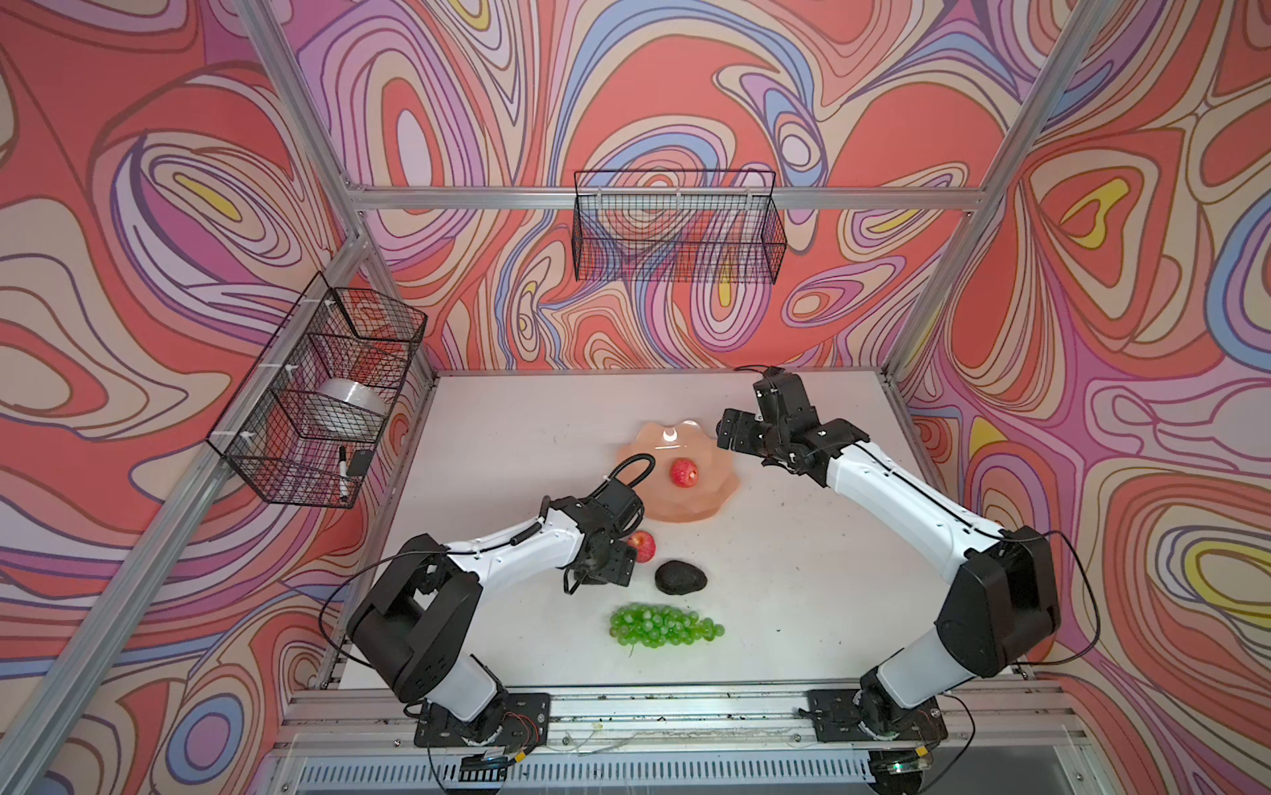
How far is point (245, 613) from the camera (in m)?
0.69
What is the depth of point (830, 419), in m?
1.15
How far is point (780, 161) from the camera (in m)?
0.91
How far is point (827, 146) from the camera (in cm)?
88.8
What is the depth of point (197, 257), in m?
0.61
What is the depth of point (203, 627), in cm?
61.6
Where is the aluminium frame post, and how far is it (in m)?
(1009, 160), 0.864 m
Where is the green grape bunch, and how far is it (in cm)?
(638, 624), 79.6 cm
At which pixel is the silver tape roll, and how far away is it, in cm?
(366, 396), 75.0 cm
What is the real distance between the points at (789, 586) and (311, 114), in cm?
115.2
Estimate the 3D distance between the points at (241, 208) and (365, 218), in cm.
27.2
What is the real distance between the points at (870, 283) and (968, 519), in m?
0.77
